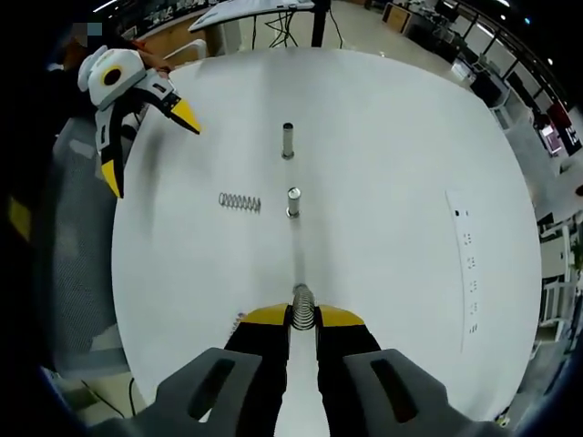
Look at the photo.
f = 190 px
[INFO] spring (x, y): (302, 312)
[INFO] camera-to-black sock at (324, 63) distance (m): can't see any black sock
